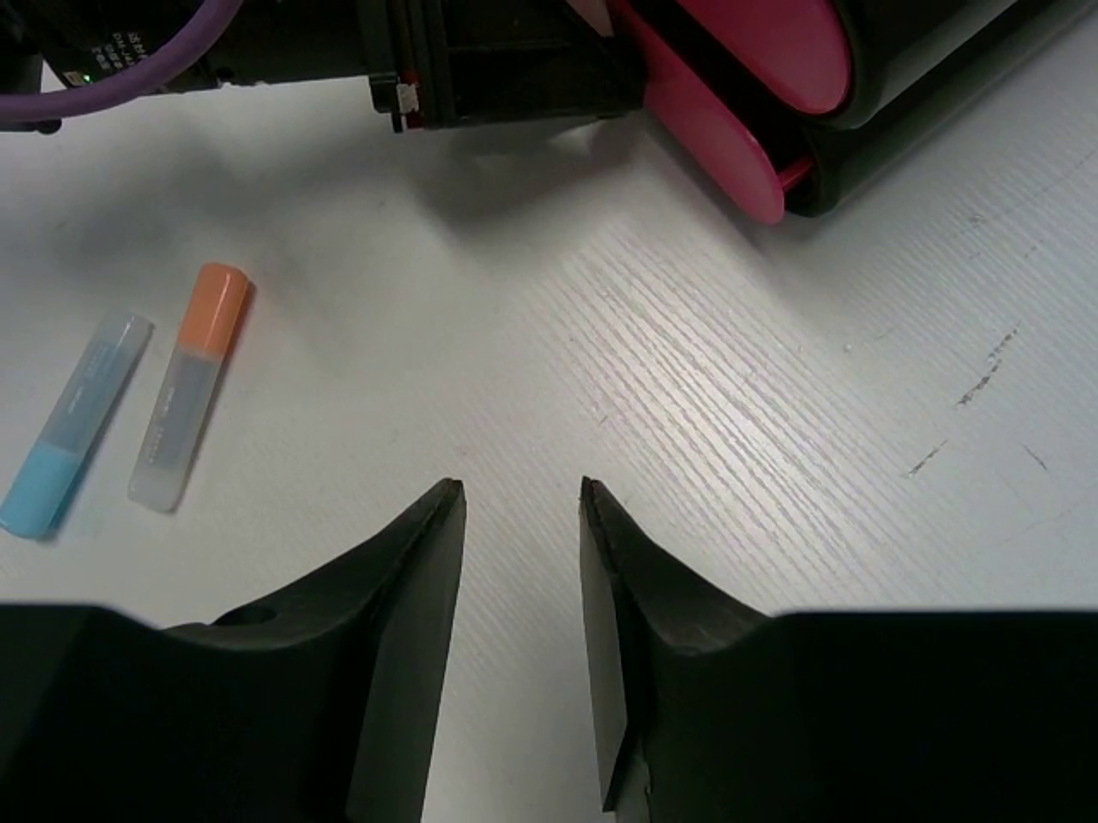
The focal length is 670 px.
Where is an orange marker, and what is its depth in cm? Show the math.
Location: (218, 299)
Endpoints: (150, 506), (229, 267)
Size in the image = √((229 − 150)² + (506 − 267)²) = 252 px
Actual size ≈ 11.8 cm
Distance from the camera = focal length × actual size / size in the image = 670 × 11.8 / 252 = 31.4 cm
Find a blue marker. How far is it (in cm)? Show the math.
Location: (36, 498)
Endpoints: (17, 534), (137, 316)
Size in the image = √((137 − 17)² + (534 − 316)²) = 249 px
Actual size ≈ 11.6 cm
Distance from the camera = focal length × actual size / size in the image = 670 × 11.6 / 249 = 31.2 cm
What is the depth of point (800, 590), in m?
0.255
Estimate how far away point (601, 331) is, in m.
0.289
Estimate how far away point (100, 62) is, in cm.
22.4
